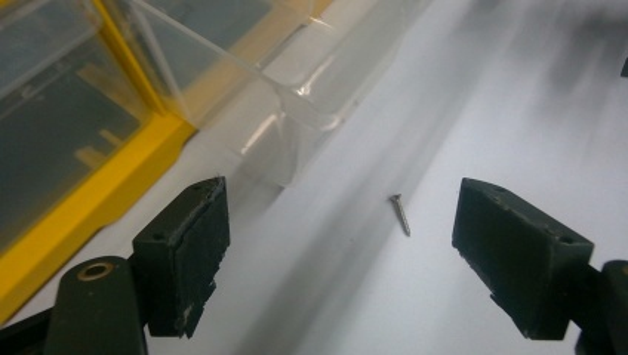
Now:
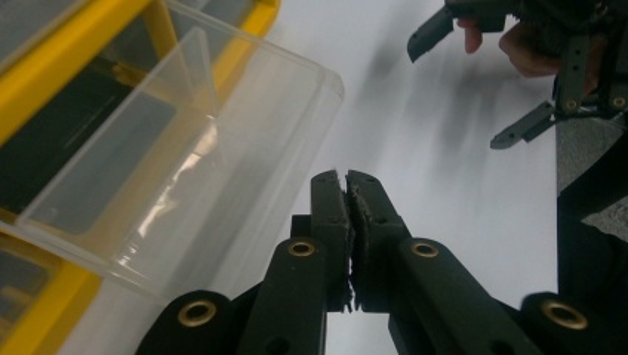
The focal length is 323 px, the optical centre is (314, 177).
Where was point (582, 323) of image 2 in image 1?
on the gripper
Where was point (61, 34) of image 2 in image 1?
out of view
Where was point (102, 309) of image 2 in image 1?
[178, 178]
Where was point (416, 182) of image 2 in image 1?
[514, 118]
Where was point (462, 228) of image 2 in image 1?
[566, 173]
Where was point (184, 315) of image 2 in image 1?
on the gripper
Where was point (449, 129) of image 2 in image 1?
[560, 71]
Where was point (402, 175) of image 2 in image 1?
[497, 108]
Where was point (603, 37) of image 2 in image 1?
out of view
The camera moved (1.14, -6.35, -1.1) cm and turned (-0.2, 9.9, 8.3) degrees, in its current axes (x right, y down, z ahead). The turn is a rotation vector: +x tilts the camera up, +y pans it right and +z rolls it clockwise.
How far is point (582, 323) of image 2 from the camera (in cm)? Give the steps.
In image 1: it moves with the camera, so can't triangulate
Depth by eye ≈ 5.3 cm
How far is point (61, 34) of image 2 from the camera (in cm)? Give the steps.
In image 1: out of view, so can't triangulate
Depth by eye ≈ 11.8 cm
